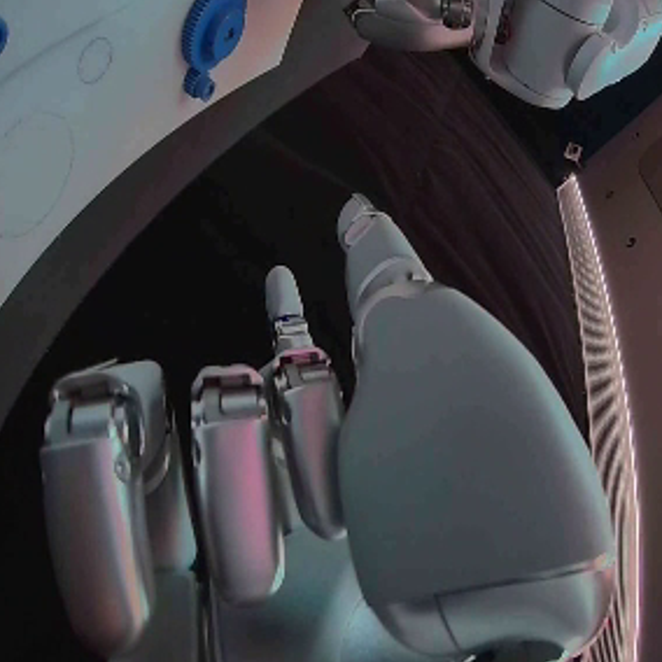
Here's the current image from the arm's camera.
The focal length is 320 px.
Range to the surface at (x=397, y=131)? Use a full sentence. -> The depth of the surface at (x=397, y=131) is 42.7 inches.
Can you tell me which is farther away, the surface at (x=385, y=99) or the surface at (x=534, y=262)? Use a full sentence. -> Between the surface at (x=385, y=99) and the surface at (x=534, y=262), the more distant from the lens is the surface at (x=534, y=262).
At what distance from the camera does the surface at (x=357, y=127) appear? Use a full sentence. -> From the viewpoint of this photo, the surface at (x=357, y=127) is 36.8 inches away.
